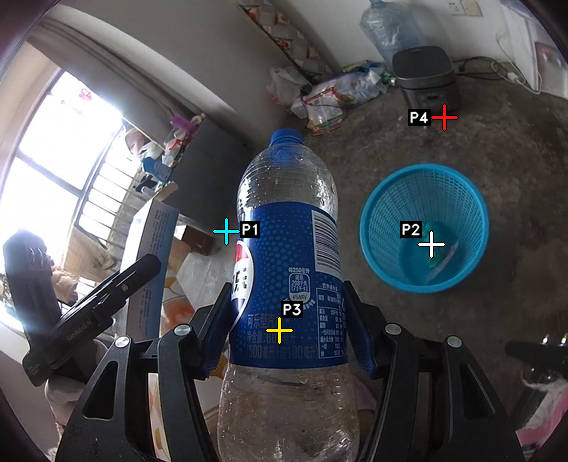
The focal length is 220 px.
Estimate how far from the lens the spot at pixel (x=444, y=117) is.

57.1 centimetres

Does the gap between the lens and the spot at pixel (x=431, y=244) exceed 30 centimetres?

yes

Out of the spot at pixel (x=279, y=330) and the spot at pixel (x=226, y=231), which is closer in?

the spot at pixel (x=279, y=330)

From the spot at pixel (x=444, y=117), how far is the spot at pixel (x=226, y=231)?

116.7 centimetres

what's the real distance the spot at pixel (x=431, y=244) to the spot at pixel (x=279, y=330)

50.9 centimetres

